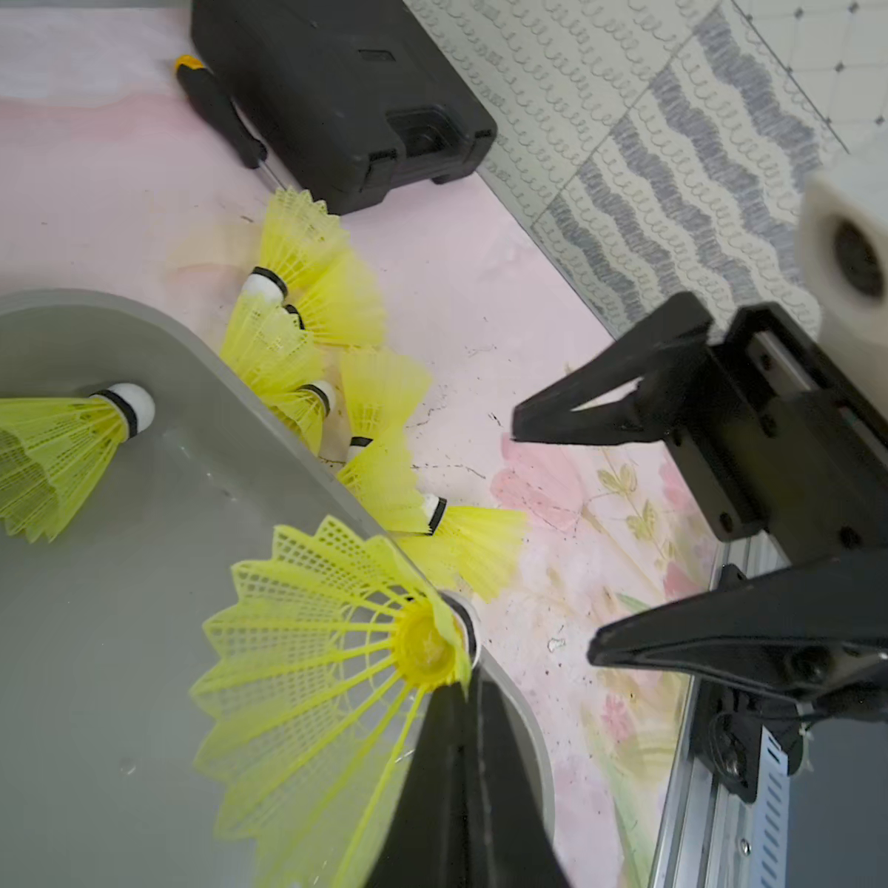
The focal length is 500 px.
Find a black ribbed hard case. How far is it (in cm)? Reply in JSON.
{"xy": [339, 93], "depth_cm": 39.1}
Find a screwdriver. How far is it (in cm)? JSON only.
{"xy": [217, 108], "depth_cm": 37.8}
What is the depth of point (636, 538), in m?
0.47
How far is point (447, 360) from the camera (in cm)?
43.3
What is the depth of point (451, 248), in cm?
49.9
